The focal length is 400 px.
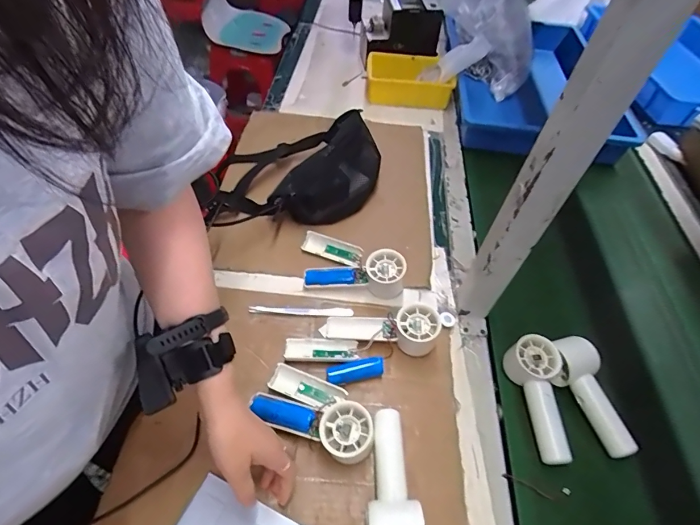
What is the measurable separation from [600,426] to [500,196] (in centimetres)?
41.9

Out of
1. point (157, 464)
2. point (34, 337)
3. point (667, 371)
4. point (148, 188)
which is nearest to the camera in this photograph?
point (34, 337)

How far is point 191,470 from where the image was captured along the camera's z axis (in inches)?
17.62

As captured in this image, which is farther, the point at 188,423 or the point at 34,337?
the point at 188,423

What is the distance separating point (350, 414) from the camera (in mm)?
448

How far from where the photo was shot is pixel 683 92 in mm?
1329

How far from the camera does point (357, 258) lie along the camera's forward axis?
63.2 centimetres

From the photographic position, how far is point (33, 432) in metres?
0.232

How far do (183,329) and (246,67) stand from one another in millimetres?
1649

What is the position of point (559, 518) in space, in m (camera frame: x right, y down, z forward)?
(0.236, 0.288, 0.452)

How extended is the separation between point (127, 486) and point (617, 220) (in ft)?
3.004

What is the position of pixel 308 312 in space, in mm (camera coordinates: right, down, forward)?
(-60, 72, 575)

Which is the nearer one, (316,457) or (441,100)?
(316,457)

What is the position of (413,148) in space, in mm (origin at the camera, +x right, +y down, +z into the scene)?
(134, -242, 849)

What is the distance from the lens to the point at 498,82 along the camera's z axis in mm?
1007

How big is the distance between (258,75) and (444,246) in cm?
138.3

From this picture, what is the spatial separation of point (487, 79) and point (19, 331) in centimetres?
108.2

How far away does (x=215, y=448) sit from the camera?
1.187ft

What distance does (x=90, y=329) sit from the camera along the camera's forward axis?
0.779ft

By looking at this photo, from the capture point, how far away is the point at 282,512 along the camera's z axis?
426 mm

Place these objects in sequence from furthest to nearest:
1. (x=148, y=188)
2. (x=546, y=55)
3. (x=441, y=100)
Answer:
1. (x=546, y=55)
2. (x=441, y=100)
3. (x=148, y=188)

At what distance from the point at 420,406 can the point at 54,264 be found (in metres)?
0.427
